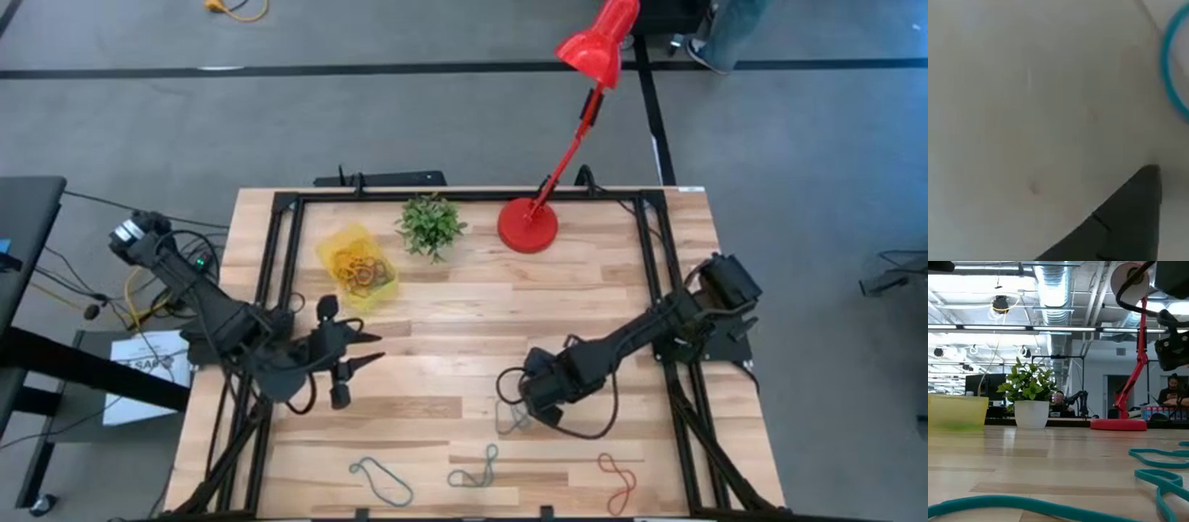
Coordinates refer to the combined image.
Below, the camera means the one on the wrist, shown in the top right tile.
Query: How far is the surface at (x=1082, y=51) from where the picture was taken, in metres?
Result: 0.091 metres
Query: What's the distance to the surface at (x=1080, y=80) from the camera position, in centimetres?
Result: 9.3 centimetres
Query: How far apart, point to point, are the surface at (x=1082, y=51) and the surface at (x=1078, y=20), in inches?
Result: 0.3 inches
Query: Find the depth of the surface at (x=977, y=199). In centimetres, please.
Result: 9.6 centimetres
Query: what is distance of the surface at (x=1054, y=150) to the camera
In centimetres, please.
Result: 9.2 centimetres
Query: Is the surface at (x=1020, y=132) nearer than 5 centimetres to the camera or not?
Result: No
